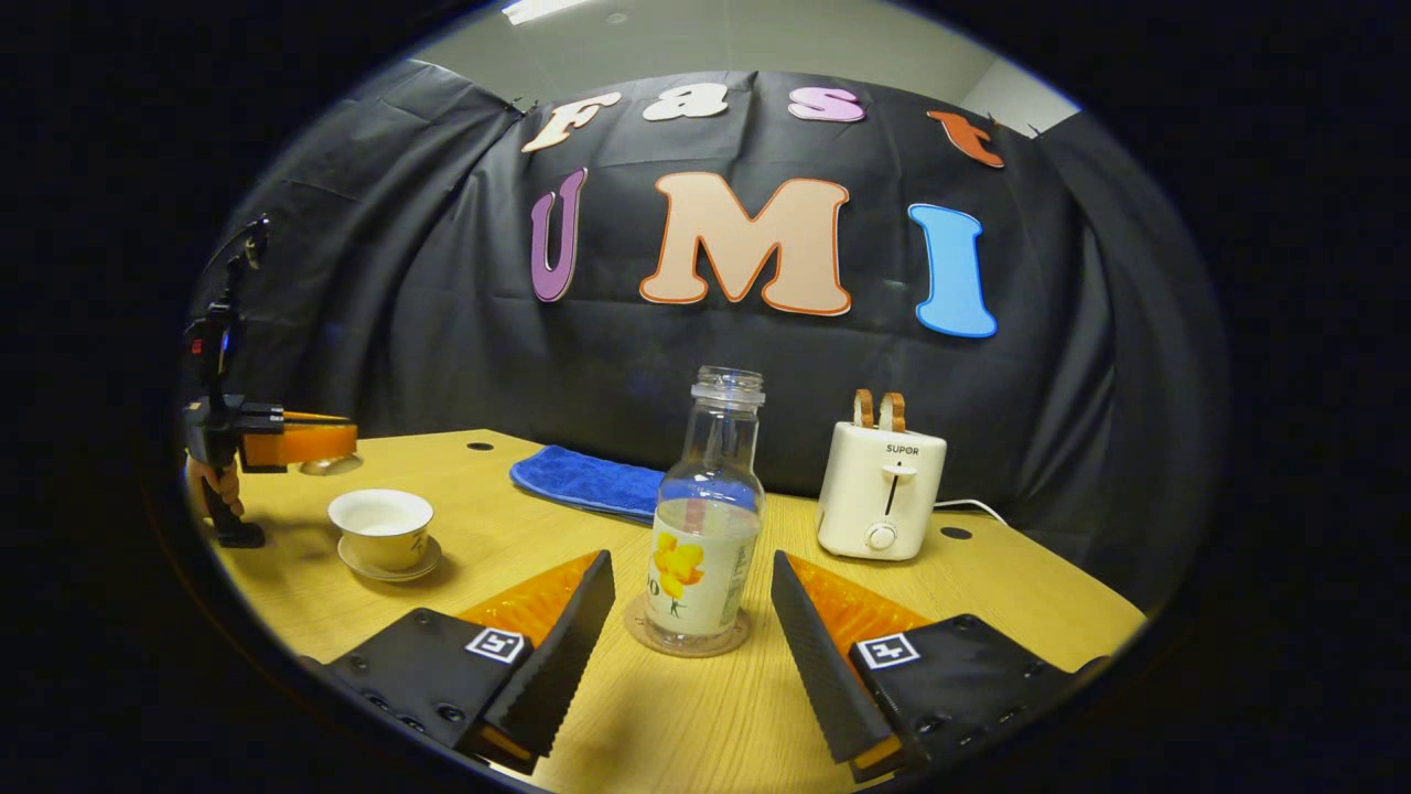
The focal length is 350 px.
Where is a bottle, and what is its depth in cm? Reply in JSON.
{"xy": [707, 517], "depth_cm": 16.6}
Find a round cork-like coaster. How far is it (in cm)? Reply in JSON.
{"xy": [687, 640], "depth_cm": 17.6}
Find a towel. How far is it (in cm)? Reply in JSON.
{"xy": [585, 481], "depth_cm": 45.0}
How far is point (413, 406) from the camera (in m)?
0.872
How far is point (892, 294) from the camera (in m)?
0.502
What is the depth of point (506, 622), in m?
0.075
